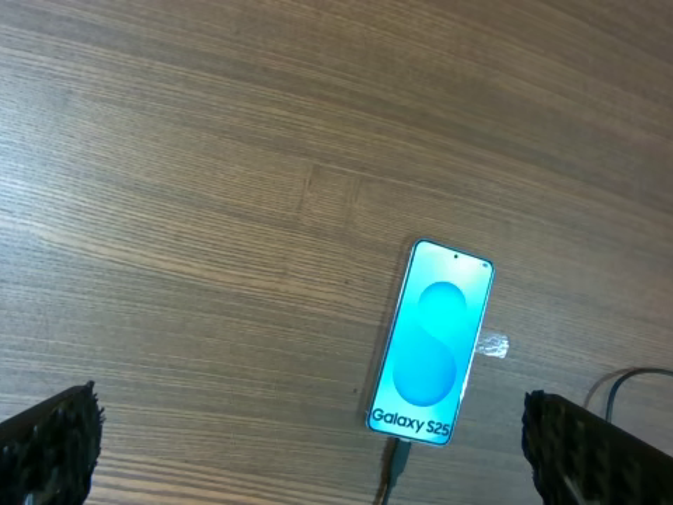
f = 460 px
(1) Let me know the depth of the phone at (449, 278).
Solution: I'd say 0.35 m.
